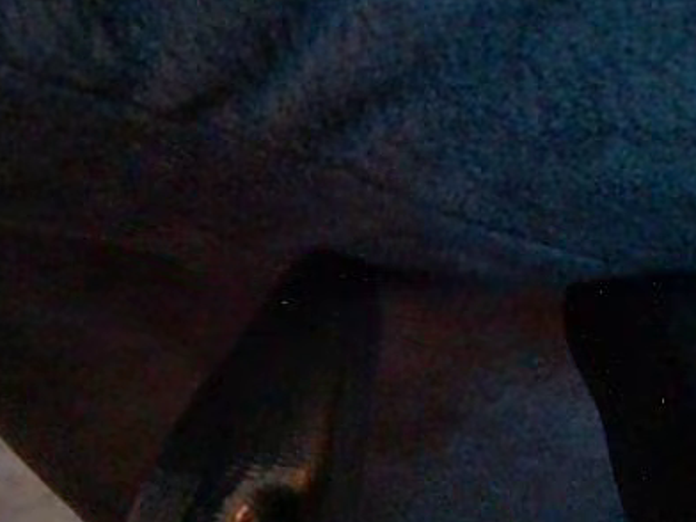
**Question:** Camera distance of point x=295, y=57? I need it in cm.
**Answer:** about 6.6 centimetres

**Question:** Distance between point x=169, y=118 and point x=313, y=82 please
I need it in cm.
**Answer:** about 1.5 centimetres

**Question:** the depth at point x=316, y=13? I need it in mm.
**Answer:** about 64 millimetres

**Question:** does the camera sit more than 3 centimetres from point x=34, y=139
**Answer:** yes

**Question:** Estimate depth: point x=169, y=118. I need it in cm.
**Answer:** about 7.2 centimetres

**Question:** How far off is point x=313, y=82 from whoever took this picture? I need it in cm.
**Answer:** about 6.8 centimetres

